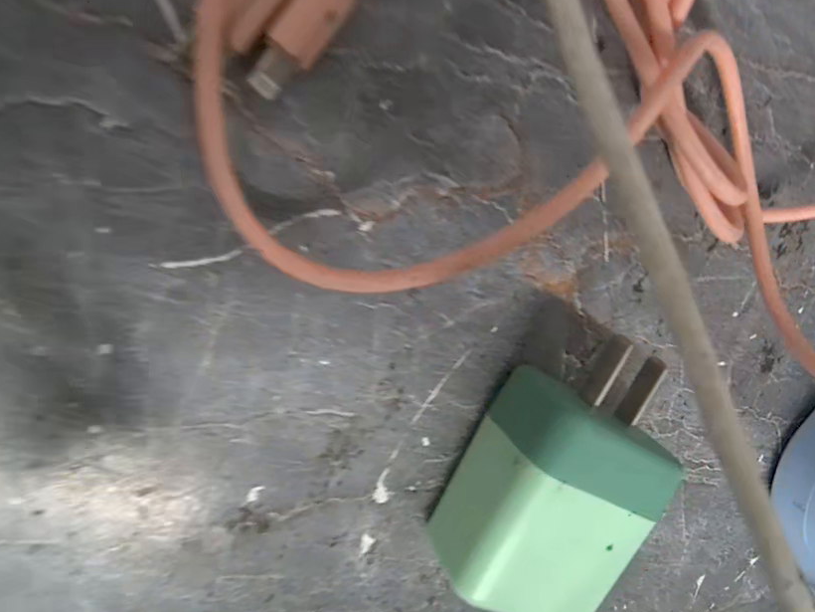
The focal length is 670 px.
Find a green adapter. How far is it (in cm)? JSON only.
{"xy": [564, 487], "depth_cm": 13.6}
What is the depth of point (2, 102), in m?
0.101
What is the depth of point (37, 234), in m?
0.109
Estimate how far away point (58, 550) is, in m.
0.127
